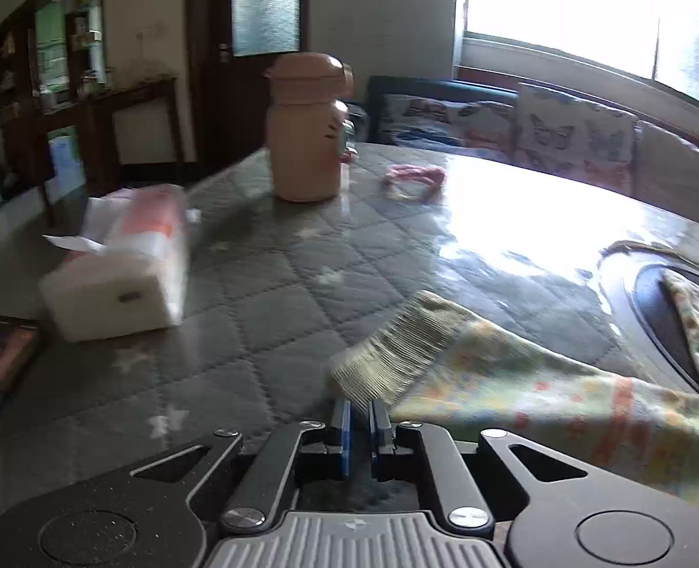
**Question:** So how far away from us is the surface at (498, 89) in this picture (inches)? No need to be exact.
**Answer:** 63 in, roughly.

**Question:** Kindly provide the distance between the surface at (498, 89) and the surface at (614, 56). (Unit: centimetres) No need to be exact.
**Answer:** It comes to 128 cm.

